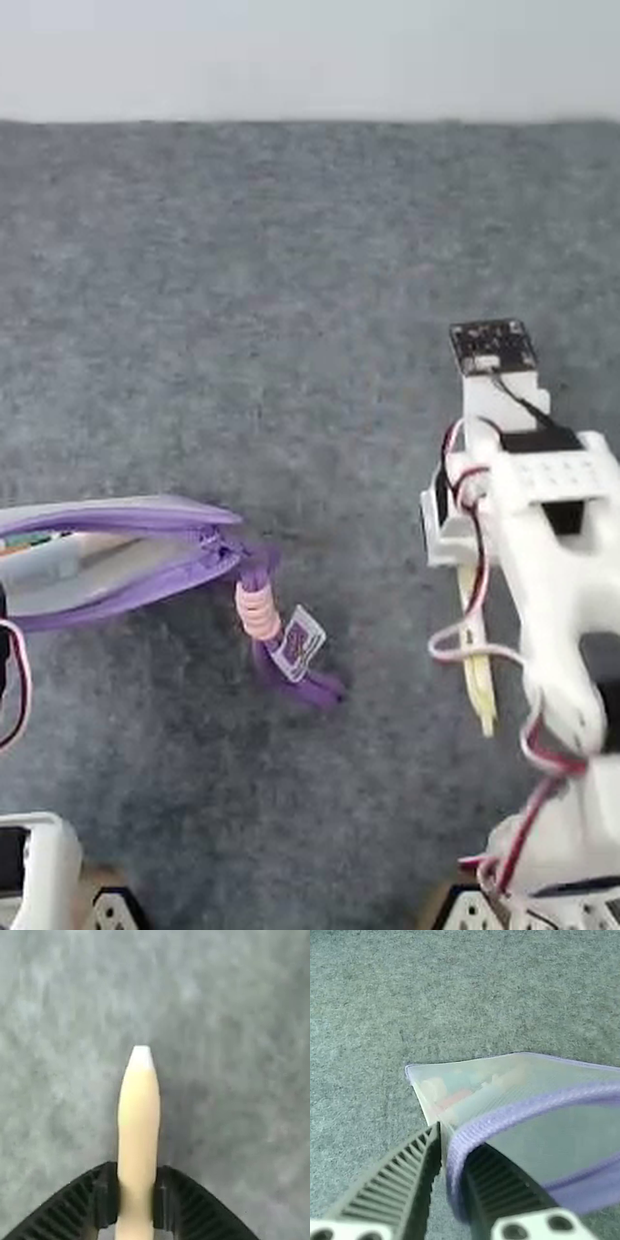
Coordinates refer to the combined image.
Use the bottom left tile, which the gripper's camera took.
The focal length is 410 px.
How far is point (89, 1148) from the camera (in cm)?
12.5
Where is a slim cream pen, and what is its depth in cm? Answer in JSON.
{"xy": [139, 1110], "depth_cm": 11.3}
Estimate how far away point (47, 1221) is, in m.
0.099
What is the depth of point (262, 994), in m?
0.114
